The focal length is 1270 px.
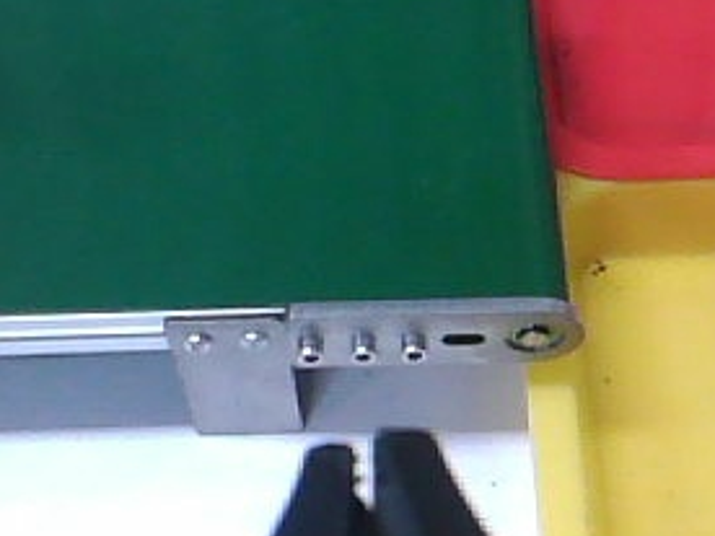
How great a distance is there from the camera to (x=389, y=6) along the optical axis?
1.323 feet

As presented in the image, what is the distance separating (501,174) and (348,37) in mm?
71

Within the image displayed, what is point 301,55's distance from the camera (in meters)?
0.394

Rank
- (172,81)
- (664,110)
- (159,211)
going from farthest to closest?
1. (664,110)
2. (172,81)
3. (159,211)

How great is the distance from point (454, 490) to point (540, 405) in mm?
274

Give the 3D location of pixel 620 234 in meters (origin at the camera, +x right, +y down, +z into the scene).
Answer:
(0.086, -0.011, 0.419)

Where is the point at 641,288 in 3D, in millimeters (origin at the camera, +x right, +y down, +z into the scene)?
(93, 7, 420)

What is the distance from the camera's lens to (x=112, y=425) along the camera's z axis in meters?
0.406

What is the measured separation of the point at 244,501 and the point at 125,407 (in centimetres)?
5.1

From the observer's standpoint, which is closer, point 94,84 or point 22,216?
point 22,216

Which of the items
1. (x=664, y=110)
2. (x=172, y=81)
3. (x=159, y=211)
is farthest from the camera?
(x=664, y=110)

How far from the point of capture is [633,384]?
0.402 metres

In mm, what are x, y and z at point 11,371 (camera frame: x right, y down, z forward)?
(-112, 33, 418)

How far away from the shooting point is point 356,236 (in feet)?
1.169

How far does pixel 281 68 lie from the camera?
391mm

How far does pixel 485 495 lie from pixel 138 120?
0.503 ft

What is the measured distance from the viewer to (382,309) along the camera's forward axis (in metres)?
0.343

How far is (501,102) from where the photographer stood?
37.9cm

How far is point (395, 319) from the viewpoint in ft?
1.126

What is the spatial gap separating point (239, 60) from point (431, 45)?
0.060m

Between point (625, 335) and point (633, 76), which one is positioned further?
point (633, 76)

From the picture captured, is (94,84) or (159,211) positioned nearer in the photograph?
(159,211)

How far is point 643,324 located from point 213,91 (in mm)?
156
